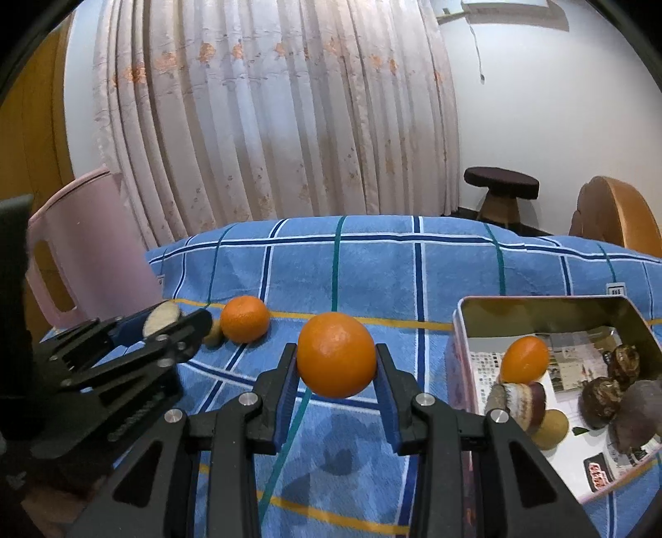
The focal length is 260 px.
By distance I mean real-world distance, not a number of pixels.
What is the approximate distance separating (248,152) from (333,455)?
1.066m

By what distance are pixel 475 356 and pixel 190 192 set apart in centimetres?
96.7

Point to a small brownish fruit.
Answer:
(214, 334)

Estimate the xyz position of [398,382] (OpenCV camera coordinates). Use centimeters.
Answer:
(2.4, 3.6, 8.6)

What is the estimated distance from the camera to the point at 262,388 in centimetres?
8.2

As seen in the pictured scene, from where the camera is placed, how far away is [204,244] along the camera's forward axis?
0.311m

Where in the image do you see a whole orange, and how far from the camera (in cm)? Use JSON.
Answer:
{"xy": [336, 354], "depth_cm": 9.8}

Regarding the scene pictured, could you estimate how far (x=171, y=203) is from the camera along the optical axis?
73.5 cm

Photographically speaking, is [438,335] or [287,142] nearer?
[438,335]

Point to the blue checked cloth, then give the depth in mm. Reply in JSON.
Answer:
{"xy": [413, 282], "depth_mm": 217}

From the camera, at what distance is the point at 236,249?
0.285 m

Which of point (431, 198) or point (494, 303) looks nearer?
point (494, 303)

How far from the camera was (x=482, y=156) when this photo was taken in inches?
71.91

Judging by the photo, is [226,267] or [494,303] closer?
[494,303]

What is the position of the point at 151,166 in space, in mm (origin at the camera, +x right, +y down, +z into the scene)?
(-624, -407, 632)

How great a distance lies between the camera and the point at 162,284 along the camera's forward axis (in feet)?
1.114

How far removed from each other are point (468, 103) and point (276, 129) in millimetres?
1877

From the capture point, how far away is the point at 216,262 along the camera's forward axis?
0.292 m

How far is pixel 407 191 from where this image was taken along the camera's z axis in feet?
5.377

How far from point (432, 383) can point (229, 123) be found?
1016 millimetres

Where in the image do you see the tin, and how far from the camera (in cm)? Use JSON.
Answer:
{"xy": [538, 304], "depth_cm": 14.9}
